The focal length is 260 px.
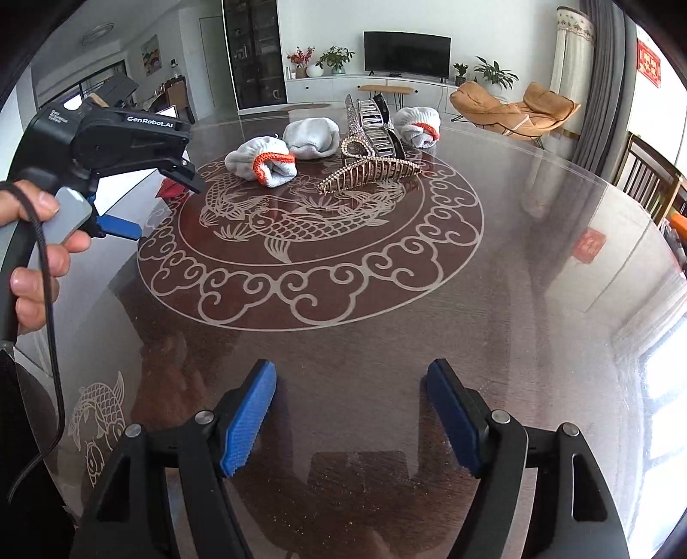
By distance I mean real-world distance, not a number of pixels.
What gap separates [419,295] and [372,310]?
30 mm

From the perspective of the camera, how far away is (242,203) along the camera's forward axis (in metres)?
0.226

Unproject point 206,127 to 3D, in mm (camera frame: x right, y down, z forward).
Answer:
(-352, -418, 493)

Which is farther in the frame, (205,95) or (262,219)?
(205,95)

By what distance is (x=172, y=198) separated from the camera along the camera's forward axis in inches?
10.07

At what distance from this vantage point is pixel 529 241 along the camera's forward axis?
182 millimetres

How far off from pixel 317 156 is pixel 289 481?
0.288 metres

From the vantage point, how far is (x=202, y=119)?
3.044 m

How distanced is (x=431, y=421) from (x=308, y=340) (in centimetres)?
7.4

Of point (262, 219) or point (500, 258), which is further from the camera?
point (262, 219)

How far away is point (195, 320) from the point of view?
0.481ft

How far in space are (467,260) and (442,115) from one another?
2.600 m

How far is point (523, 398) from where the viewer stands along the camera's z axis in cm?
10.8

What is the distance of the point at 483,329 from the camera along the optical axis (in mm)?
135

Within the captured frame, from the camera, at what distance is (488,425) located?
6.8 cm

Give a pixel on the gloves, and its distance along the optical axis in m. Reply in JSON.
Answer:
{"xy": [264, 161], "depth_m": 0.206}

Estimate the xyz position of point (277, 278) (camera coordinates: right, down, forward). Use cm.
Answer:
(-4.5, -1.1, 16.4)

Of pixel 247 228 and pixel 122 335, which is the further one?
pixel 247 228
